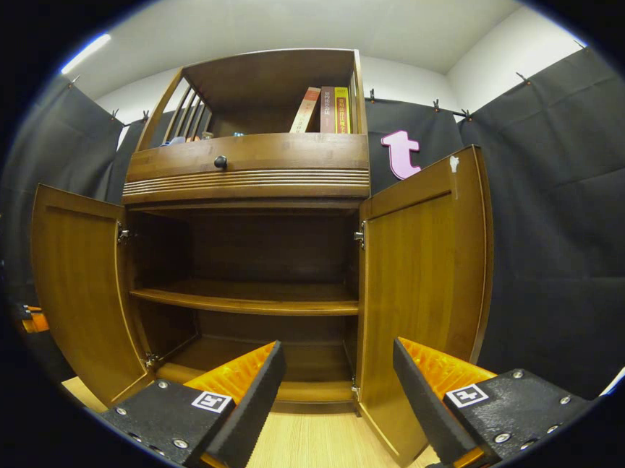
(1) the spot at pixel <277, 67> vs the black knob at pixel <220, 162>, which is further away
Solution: The spot at pixel <277, 67>.
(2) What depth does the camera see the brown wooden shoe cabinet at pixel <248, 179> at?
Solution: 430mm.
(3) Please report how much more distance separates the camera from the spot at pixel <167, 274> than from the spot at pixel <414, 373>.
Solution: 550mm.
